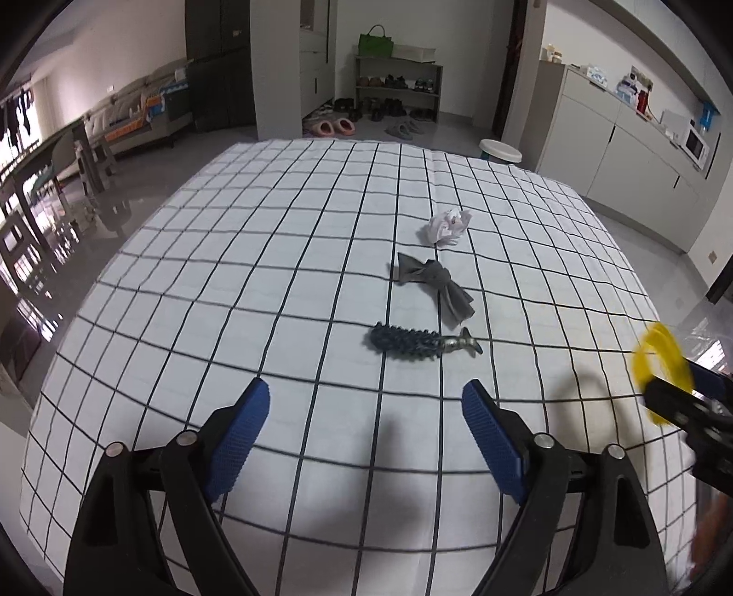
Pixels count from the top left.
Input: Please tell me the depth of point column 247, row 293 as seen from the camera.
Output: Depth: 20.7 cm.
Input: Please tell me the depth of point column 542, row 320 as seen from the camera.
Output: Depth: 20.3 cm.
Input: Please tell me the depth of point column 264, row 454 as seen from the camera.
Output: Depth: 13.3 cm.
